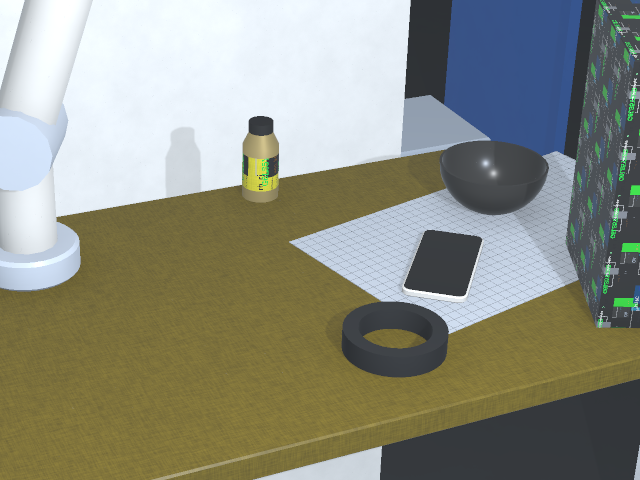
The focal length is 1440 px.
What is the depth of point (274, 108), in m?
2.075
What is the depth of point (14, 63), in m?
1.457
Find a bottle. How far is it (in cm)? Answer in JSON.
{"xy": [260, 161], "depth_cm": 173.0}
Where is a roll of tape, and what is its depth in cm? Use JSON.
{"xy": [394, 357], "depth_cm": 141.3}
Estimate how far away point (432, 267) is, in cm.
160.7
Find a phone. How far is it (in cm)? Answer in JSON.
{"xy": [443, 266], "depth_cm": 161.0}
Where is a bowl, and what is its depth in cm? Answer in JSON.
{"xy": [493, 171], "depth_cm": 180.5}
